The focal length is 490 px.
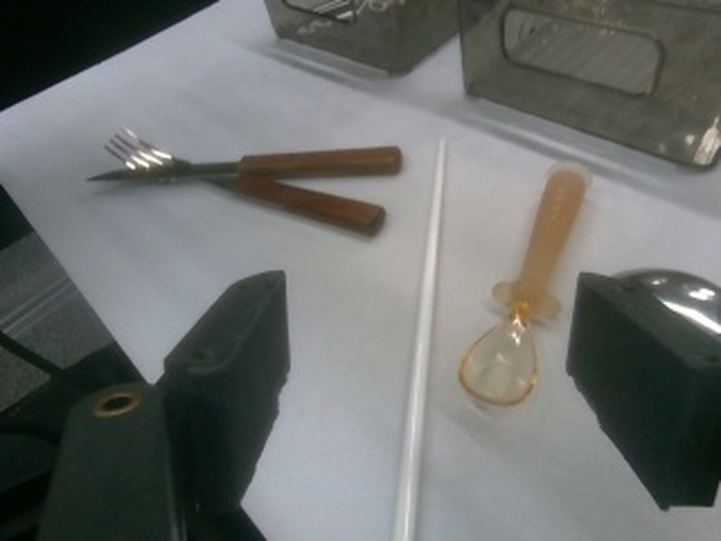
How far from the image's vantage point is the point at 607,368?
85 millimetres

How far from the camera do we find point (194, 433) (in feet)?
0.227

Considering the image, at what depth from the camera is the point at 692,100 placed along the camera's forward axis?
0.205 m

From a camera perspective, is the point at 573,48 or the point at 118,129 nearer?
the point at 573,48

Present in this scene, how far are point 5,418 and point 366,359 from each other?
0.856 feet

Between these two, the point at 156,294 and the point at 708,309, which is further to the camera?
the point at 156,294

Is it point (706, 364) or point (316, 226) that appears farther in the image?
point (316, 226)

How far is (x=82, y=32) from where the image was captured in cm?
101.1

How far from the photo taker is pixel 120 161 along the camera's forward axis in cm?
34.5

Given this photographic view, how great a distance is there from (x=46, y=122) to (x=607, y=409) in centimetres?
46.0

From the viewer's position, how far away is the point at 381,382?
0.197m

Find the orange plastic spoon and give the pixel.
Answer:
(532, 280)

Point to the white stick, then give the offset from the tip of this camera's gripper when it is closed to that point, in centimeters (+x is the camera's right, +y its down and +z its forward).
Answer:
[426, 294], offset (1.5, 0.4, 10.5)

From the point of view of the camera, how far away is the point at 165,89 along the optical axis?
1.316 ft

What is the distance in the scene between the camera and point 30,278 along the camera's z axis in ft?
4.137

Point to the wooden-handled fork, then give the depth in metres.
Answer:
(246,167), 0.293 metres

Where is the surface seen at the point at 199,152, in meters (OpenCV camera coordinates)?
(-0.107, -0.079, 0.333)

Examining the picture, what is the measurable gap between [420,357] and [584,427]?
0.065 m

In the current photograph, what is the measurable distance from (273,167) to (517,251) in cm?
14.8

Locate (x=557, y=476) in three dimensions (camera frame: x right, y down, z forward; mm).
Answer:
(66, 69, 160)
